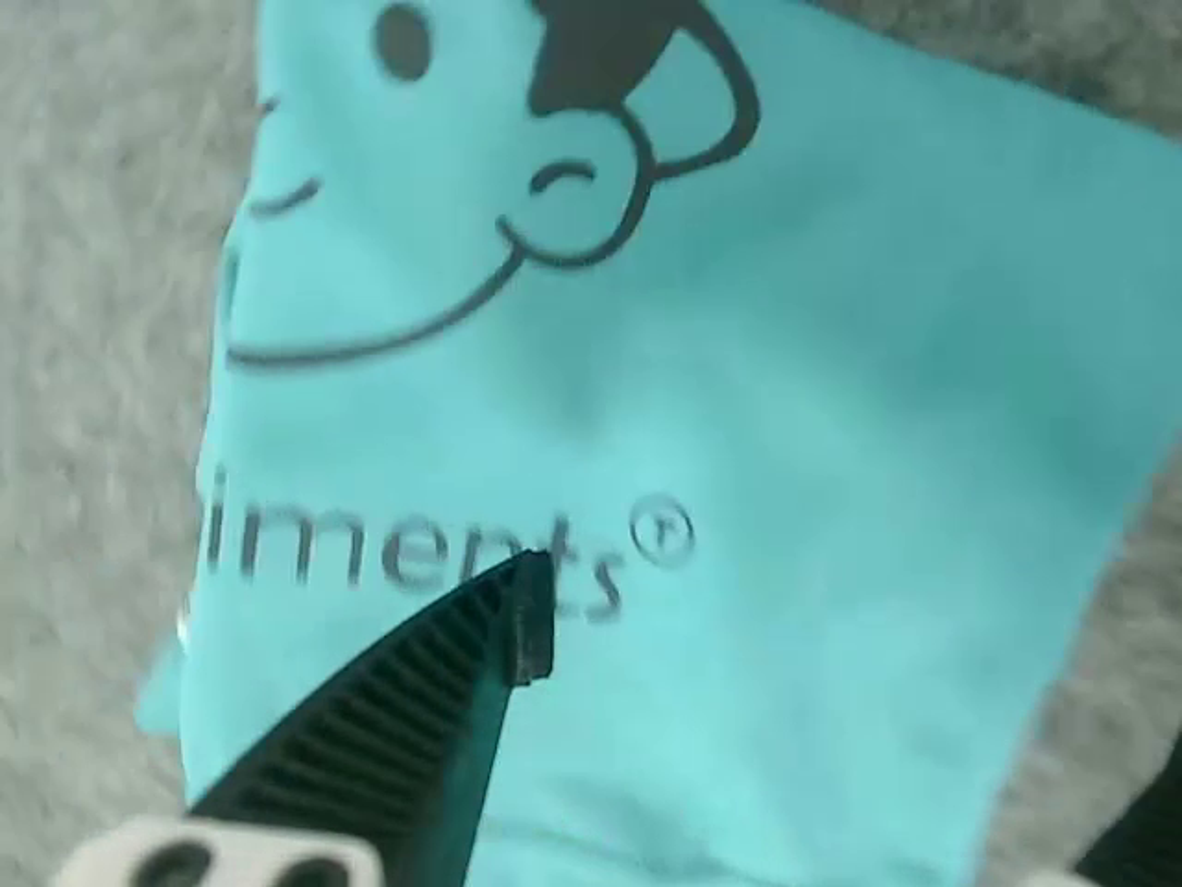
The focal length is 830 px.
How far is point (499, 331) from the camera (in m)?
0.156
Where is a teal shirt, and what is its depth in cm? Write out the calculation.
Pixel: (776, 368)
Endpoints: (211, 370), (1121, 527)
Apparent size = √((1121 − 211)² + (527 − 370)²) = 923 px
Actual size ≈ 17.4 cm
Depth = focal length × actual size / apparent size = 830 × 17.4 / 923 = 15.6 cm
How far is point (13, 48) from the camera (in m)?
0.155
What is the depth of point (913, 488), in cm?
15.3
